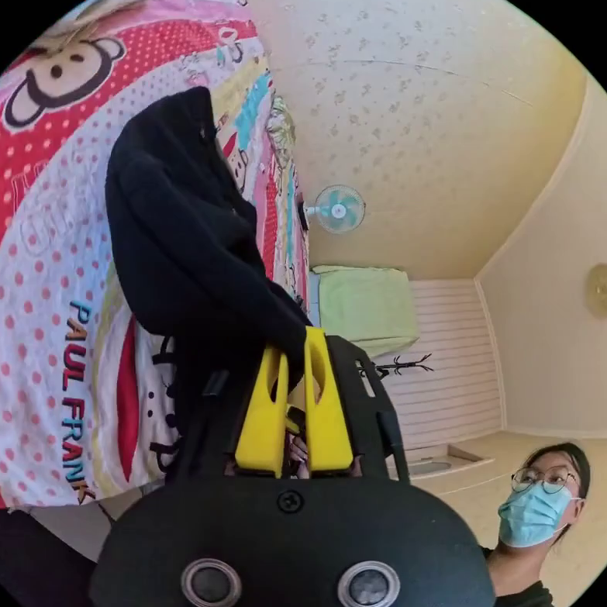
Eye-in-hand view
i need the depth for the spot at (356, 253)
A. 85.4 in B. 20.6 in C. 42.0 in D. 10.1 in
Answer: A. 85.4 in
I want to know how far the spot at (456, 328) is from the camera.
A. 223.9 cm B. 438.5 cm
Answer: A. 223.9 cm
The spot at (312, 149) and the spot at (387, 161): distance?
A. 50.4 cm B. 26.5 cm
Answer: A. 50.4 cm
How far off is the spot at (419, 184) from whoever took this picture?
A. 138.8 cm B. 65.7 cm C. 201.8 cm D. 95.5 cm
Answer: A. 138.8 cm
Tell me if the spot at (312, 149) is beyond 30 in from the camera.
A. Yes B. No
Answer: A. Yes
